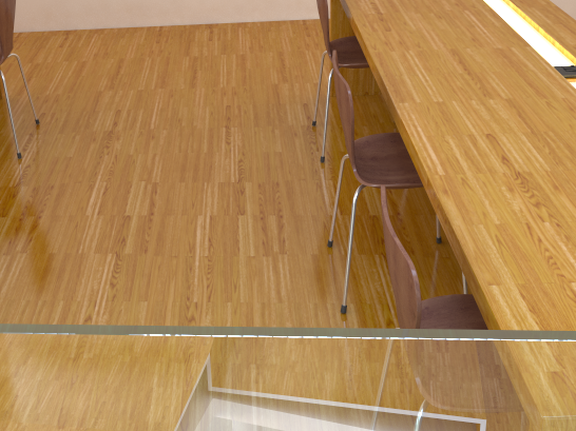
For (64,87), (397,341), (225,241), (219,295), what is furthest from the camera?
(64,87)

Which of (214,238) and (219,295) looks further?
(214,238)

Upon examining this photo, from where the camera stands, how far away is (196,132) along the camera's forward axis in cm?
412

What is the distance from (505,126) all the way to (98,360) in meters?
1.46

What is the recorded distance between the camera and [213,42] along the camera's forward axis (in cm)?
539

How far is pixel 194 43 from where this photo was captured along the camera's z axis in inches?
212

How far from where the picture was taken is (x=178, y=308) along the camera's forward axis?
2.82 meters

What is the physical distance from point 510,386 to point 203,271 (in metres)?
1.78

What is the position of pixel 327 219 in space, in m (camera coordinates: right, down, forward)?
(0.14, 0.01, 3.34)

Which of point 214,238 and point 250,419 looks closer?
point 250,419

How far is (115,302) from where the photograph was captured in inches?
112

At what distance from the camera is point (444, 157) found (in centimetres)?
229

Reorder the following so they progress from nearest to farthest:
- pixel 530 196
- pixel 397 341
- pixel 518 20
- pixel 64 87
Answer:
pixel 397 341
pixel 530 196
pixel 518 20
pixel 64 87

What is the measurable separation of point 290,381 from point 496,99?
153 centimetres

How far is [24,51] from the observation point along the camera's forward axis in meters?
5.34

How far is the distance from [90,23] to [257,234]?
301cm

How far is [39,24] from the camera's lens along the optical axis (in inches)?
225

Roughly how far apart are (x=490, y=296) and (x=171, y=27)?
14.2 feet

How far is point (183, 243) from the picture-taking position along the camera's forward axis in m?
3.19

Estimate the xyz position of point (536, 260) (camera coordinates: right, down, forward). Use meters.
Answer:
(0.47, 0.09, 1.84)

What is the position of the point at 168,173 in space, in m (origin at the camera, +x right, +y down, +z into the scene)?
(-0.48, -0.17, 3.72)

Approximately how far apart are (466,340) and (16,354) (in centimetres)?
64
